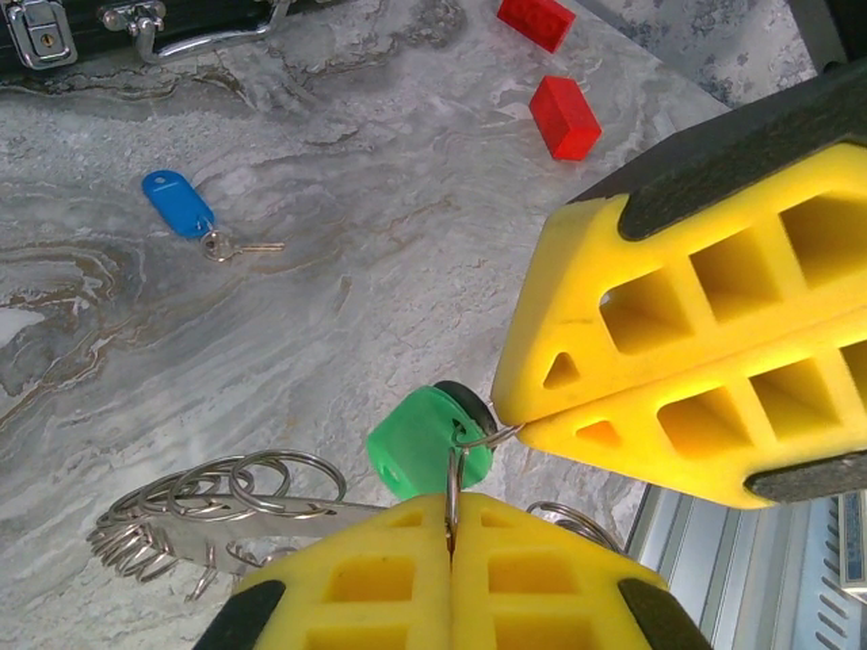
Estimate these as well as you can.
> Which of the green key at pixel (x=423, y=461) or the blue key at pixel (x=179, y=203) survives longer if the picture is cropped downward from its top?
The green key
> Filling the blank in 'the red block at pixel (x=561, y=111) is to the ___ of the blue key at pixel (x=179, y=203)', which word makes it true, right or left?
Right
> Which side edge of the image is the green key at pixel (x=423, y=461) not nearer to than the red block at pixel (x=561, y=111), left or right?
Right
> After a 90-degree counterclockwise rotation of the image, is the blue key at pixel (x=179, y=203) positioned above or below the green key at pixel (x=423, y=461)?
Below
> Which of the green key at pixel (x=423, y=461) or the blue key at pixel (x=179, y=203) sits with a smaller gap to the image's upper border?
The blue key
